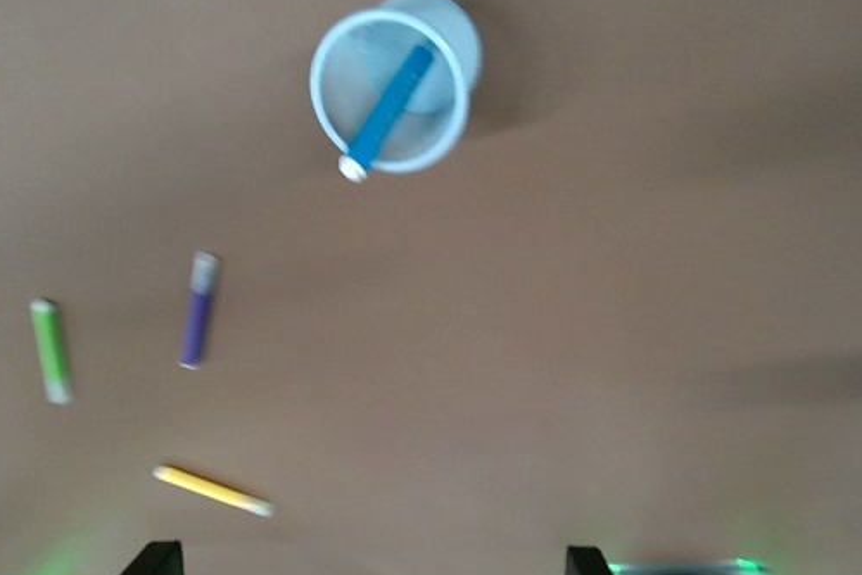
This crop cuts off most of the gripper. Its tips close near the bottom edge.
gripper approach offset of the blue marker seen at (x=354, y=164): 23.6 centimeters
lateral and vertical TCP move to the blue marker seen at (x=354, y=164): left 2.8 centimeters, then up 12.2 centimeters
